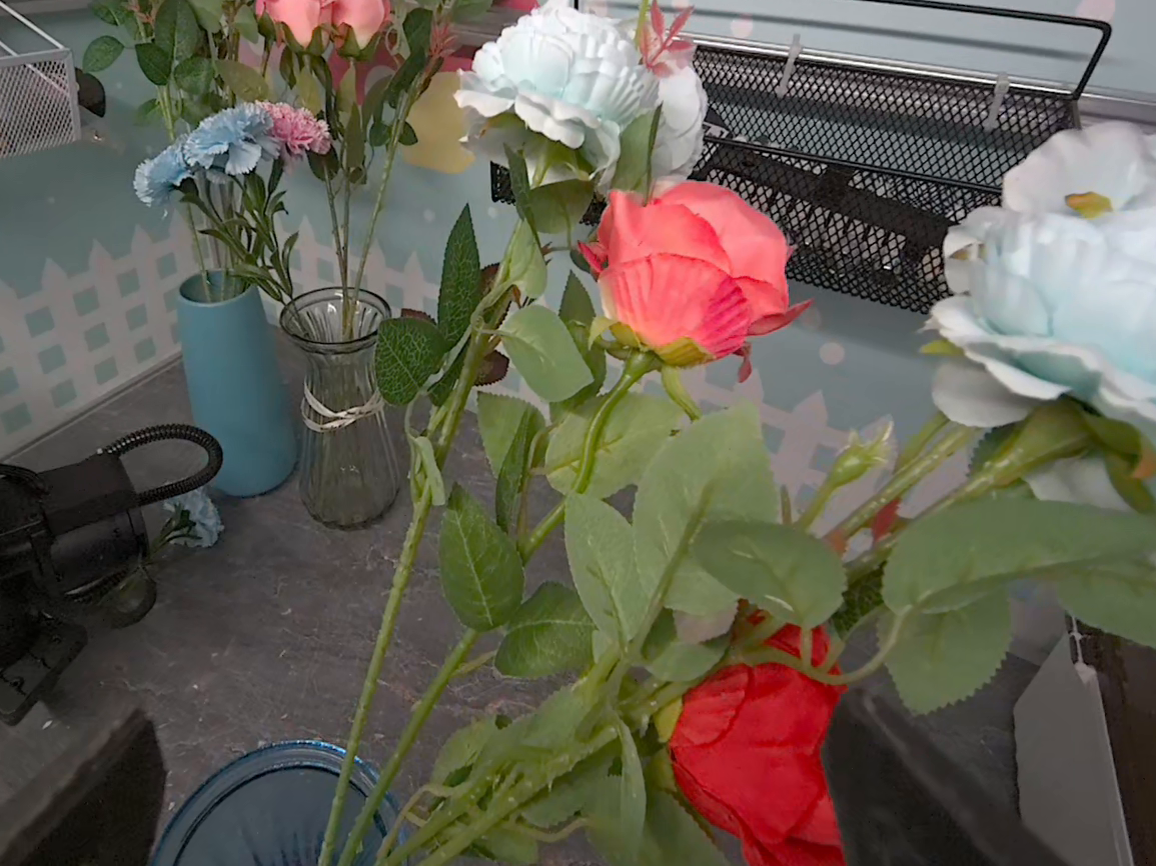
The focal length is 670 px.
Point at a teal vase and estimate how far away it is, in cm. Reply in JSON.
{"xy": [239, 400], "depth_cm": 65.8}
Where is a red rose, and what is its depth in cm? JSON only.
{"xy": [753, 725], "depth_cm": 17.6}
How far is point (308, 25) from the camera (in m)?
0.584
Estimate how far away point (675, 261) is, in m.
0.215
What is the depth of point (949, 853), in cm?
7.2
